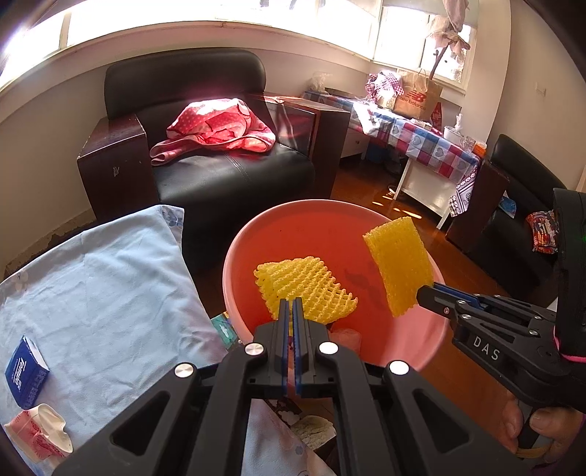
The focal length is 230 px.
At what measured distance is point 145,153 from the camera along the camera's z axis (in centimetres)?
40.5

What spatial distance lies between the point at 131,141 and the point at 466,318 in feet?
1.96

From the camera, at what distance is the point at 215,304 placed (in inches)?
26.80

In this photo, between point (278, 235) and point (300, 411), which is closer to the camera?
point (278, 235)

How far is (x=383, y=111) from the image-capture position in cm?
117.9

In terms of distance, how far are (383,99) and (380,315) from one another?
60.81 inches

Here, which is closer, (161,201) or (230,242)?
(161,201)

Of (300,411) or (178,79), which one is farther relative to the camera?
(178,79)

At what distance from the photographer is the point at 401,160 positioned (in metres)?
1.67

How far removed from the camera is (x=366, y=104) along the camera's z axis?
127.2cm

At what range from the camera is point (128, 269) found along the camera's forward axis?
20.9 cm

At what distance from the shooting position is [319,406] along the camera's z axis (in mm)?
514

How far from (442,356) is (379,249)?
0.77m

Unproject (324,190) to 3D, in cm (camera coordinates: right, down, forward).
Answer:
(14.5, -25.1, 95.5)

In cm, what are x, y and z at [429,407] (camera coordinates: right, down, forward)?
(4.3, 4.9, 4.7)

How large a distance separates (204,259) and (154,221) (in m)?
0.47

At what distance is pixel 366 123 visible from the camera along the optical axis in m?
1.22

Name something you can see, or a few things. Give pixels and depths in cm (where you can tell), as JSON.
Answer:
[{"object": "black armchair", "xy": [219, 176], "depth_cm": 61.7}, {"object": "yellow foam net", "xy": [306, 287]}, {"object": "light blue cloth", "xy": [95, 293]}, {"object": "blue tissue pack", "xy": [25, 372]}, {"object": "crushed pink-white carton", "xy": [38, 436]}, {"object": "pink basin", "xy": [285, 220], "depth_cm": 26.5}]
